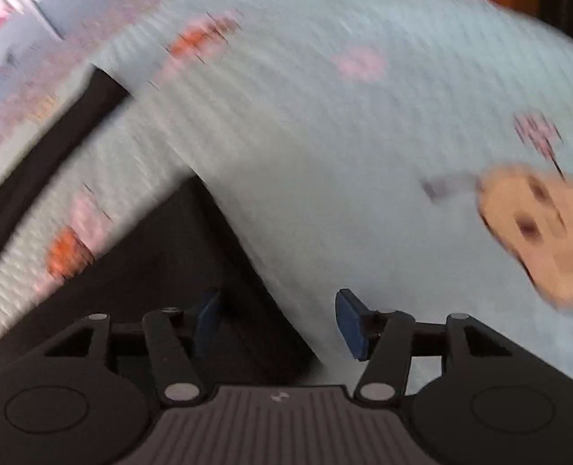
From the viewpoint of this photo, the surface at (251, 143) is 0.244 m away.
From the viewpoint of this photo, the surface at (127, 422) is 0.046 m away.
From the viewpoint of this photo, the surface at (34, 235) is 0.331 m away.
From the viewpoint of this photo, the surface at (428, 147) is 0.182 m away.
From the viewpoint of this photo, the surface at (476, 213) is 0.151 m away.
From the viewpoint of this photo, the surface at (373, 26) is 0.258 m away.
